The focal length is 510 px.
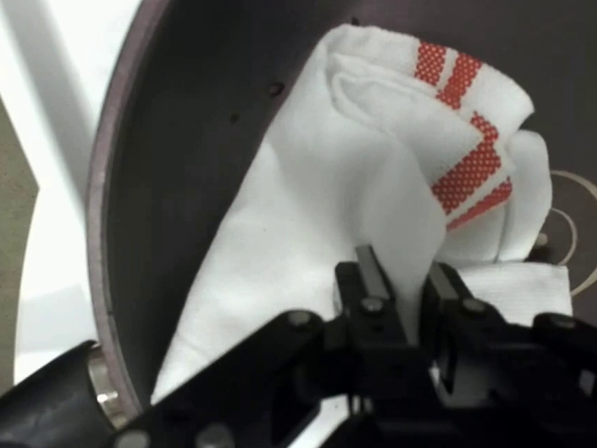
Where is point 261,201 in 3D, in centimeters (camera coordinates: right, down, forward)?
(-1.2, -0.7, 16.5)

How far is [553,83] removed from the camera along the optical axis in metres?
0.191

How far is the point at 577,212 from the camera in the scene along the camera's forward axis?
20.4cm

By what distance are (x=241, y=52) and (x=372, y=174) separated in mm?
67

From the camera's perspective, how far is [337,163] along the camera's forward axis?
160 millimetres

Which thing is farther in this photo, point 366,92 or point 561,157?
point 561,157

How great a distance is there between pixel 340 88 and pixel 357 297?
0.066 metres

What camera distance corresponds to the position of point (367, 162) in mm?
158

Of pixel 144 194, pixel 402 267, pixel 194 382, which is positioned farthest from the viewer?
pixel 144 194

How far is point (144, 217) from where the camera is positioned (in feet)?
0.593

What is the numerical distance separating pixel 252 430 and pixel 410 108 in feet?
0.355

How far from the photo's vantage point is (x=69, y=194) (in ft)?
0.707

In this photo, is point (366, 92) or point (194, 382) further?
point (366, 92)

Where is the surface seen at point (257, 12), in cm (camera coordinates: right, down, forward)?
(-1.4, -7.3, 17.7)

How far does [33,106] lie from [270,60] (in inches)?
3.89

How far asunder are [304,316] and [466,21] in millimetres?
130

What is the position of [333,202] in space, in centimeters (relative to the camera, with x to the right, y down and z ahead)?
(1.1, -0.7, 16.1)

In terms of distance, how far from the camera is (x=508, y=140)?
167mm

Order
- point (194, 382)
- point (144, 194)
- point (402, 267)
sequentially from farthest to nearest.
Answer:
point (144, 194)
point (402, 267)
point (194, 382)

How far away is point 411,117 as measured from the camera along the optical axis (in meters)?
0.160

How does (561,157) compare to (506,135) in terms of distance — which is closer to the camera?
(506,135)

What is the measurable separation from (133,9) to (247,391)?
0.164 m

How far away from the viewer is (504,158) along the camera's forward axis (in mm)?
163
